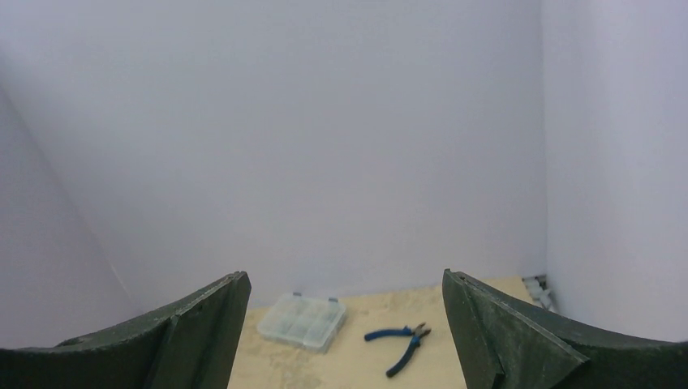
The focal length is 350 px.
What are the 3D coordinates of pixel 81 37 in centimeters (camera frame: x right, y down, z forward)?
(-57.9, -34.8, 74.8)

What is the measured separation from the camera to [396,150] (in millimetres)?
778

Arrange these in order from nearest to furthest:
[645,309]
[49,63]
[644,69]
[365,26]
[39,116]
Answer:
1. [644,69]
2. [645,309]
3. [365,26]
4. [49,63]
5. [39,116]

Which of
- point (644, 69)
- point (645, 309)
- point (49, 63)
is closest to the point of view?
point (644, 69)

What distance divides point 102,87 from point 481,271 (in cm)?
100.3

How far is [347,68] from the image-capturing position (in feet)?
2.336

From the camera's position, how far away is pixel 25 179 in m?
0.844

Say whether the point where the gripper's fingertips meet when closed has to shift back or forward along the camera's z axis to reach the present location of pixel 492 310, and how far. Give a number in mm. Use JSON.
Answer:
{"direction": "back", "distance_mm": 51}

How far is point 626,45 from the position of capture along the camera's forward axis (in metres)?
0.403

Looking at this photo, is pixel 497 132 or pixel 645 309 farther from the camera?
pixel 497 132

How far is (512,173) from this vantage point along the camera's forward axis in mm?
772

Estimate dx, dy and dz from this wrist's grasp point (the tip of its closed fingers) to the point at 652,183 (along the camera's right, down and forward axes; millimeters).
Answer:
(351, -45, 254)

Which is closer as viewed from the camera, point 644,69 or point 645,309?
point 644,69

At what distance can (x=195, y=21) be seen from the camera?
70.5 cm

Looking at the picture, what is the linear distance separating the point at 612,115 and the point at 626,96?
4.3cm

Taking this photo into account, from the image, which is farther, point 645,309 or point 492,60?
point 492,60

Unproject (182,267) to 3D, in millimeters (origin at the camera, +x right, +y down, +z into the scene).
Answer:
(-478, 193, 999)

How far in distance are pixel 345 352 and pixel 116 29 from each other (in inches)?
33.70

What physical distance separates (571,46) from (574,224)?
0.314 m

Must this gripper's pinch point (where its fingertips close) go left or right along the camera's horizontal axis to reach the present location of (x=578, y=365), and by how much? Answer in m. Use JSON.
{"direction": "right", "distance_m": 0.042}

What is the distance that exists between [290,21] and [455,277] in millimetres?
688

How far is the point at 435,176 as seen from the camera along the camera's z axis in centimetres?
79.5

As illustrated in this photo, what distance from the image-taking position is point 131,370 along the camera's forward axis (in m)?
0.066

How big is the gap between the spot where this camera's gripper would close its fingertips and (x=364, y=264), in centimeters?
78.8

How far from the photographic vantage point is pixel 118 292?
104.2 cm

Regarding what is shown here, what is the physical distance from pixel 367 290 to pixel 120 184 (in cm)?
70.5

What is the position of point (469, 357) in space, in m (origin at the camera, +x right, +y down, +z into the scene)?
(0.039, 0.052, 0.116)
